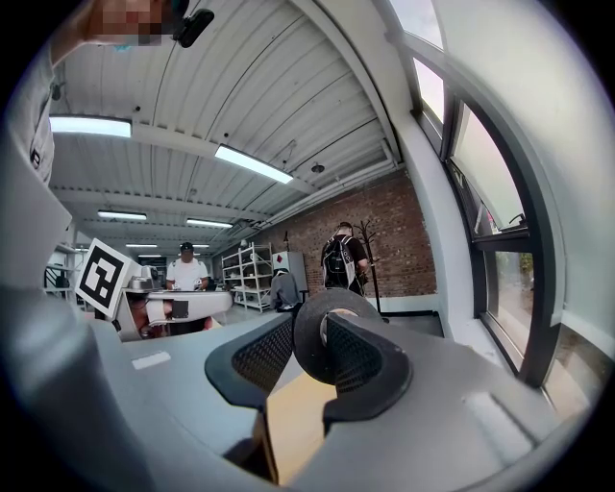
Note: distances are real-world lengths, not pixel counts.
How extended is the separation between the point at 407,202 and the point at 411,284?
141.0 cm

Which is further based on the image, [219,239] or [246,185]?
[219,239]

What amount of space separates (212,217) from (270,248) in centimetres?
214.0

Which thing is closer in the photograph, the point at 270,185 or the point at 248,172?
the point at 248,172

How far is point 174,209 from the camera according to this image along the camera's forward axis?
2.776 meters

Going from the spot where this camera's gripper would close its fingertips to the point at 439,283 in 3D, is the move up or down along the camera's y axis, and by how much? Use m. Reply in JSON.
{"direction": "down", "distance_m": 0.494}

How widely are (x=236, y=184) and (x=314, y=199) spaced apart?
169.7 cm

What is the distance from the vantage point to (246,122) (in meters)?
1.427

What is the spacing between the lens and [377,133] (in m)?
1.830

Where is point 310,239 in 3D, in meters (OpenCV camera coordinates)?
(0.075, -0.072, 3.551)

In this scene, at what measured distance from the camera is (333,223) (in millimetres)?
3132

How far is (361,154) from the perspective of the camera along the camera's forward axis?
233.5 cm

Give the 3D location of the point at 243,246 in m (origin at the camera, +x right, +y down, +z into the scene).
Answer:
(-2.202, 0.131, 4.745)

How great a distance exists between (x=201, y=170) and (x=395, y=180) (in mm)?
3459

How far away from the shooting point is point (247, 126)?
4.873 ft

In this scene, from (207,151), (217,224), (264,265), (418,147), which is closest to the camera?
(418,147)

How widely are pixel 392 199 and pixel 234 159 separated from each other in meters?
2.571

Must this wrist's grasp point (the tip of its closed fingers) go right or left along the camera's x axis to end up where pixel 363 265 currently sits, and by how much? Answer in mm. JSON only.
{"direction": "right", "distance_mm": 564}

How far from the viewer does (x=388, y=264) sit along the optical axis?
2.369m

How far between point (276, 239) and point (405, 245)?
3.418m

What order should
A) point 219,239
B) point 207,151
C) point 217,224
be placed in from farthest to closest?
point 219,239 → point 217,224 → point 207,151

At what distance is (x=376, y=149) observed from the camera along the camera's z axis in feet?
7.241

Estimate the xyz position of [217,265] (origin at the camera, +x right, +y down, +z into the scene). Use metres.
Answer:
(-4.053, 1.038, 5.892)

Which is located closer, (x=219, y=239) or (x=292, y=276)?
(x=292, y=276)

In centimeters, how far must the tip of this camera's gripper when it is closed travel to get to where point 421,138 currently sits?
193.8

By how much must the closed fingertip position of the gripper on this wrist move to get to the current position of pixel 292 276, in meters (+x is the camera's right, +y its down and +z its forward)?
(-0.289, 0.603, 2.675)

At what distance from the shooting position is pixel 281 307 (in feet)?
8.093
